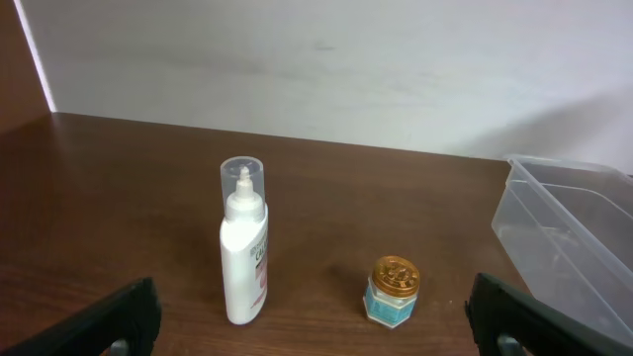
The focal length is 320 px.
(1) If you pull the container at pixel (x=564, y=221) toward the centre of the photo, on which side of it are you, left or right?
[a] left
[b] right
Solution: [a] left
(2) Taking x to grow rightward, would the offset dx = x_centre - x_object for the container at pixel (x=564, y=221) be positive or negative?
[a] negative
[b] positive
Solution: [a] negative
